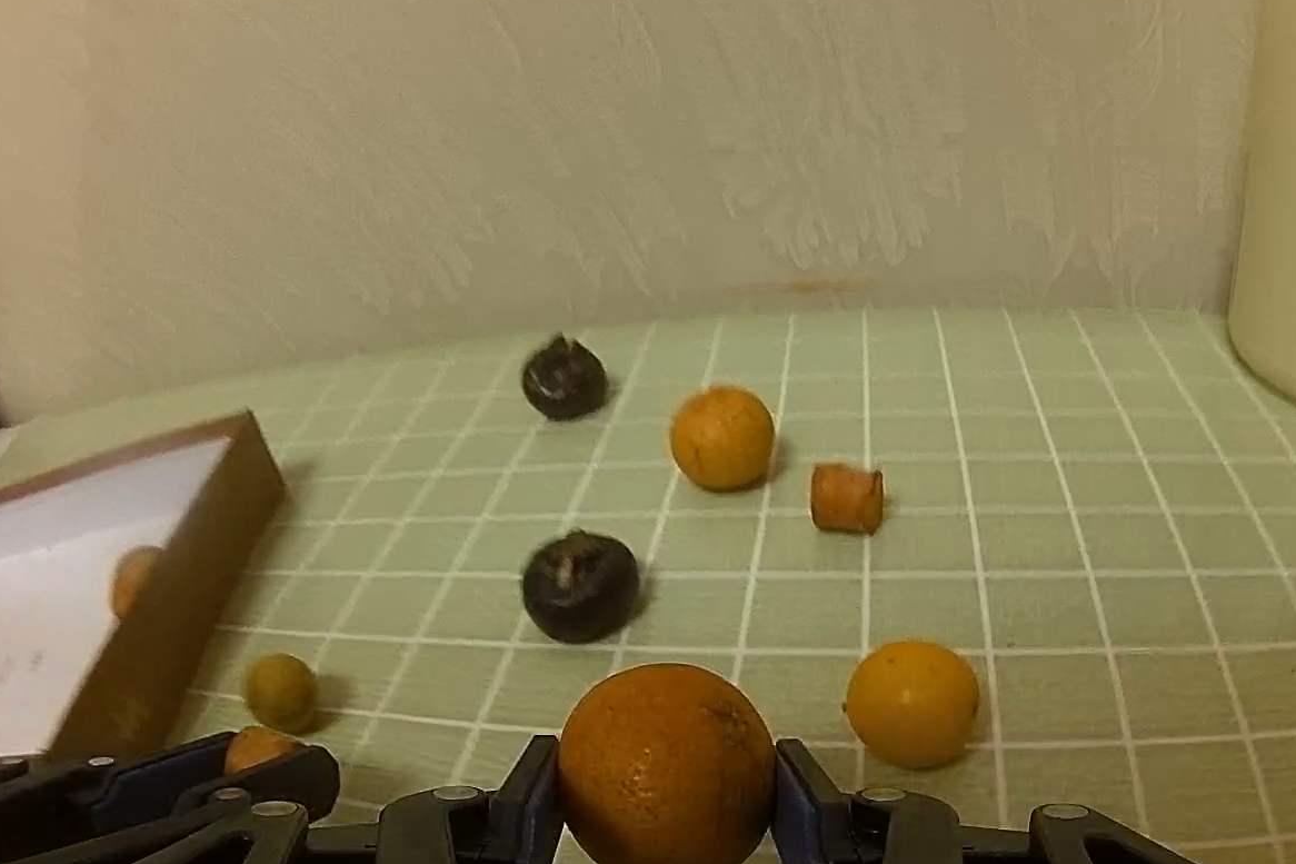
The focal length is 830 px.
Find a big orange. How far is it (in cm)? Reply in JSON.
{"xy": [667, 775], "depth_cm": 11.5}
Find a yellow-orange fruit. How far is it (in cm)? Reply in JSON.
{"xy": [915, 703], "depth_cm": 19.5}
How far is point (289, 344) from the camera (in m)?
0.530
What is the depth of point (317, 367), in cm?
49.3
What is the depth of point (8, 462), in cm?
51.2
